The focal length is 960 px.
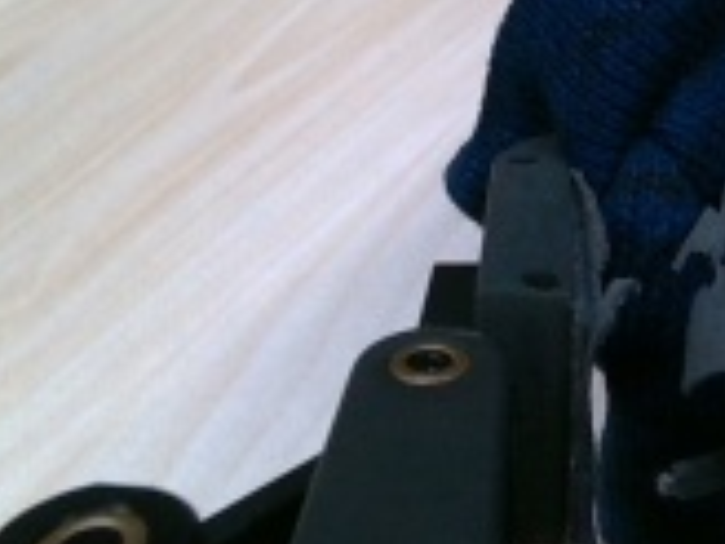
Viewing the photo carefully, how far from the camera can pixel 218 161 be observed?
0.269 m

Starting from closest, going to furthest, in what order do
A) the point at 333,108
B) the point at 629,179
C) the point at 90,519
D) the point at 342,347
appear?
1. the point at 90,519
2. the point at 629,179
3. the point at 342,347
4. the point at 333,108

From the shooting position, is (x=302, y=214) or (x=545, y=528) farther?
(x=302, y=214)

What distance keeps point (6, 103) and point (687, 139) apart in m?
0.242

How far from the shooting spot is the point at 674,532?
9.3 cm

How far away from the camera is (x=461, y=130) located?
10.25 inches

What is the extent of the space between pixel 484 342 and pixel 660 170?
30mm

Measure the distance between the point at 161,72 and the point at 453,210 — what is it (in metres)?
0.097

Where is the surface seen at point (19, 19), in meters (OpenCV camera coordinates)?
(-0.099, -0.076, 0.304)

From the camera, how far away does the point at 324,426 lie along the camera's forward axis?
0.232 metres

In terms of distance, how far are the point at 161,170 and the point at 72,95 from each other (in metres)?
0.039

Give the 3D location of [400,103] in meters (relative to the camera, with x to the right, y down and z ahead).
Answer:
(0.011, -0.047, 0.268)

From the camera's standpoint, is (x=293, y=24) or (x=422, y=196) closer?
(x=422, y=196)

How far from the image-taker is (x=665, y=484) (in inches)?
3.44

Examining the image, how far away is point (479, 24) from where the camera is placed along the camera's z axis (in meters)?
0.275

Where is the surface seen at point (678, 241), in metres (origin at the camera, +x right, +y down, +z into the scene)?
(0.030, -0.003, 0.089)

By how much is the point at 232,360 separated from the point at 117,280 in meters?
0.038

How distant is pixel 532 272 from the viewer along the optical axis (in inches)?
2.99

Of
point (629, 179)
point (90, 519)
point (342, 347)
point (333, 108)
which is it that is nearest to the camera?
point (90, 519)

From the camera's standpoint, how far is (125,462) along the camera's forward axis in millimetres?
237

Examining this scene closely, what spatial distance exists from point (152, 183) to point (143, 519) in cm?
21.4

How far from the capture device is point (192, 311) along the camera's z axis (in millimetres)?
251
